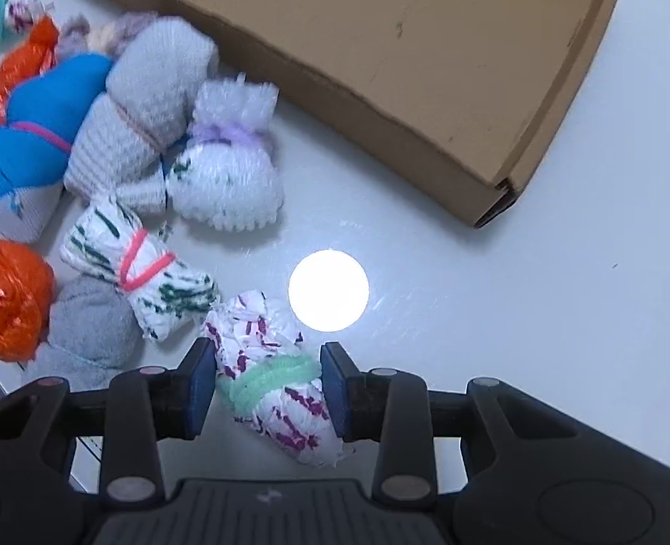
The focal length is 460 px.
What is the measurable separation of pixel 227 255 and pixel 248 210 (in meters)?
0.02

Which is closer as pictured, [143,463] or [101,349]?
[143,463]

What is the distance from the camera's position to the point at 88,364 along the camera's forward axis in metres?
0.15

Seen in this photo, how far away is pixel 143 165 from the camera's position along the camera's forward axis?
169mm

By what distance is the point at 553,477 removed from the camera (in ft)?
0.19

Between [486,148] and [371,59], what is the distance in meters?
0.07

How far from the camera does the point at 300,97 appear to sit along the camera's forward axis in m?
0.19

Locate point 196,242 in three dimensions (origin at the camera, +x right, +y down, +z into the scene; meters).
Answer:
(-0.057, -0.012, 0.183)

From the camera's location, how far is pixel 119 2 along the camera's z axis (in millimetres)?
201

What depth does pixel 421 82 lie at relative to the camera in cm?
21.0

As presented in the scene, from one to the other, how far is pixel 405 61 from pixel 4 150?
18.9 cm

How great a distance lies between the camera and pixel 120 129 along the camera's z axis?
161 millimetres

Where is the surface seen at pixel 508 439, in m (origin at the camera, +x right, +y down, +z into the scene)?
(0.030, 0.028, 0.071)

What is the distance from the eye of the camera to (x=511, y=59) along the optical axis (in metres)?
0.21

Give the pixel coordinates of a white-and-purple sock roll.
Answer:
(277, 371)

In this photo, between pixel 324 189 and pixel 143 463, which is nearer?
pixel 143 463

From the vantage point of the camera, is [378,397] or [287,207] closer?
[378,397]

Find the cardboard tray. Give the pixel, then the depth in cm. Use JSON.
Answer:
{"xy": [459, 69], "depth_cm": 21.0}
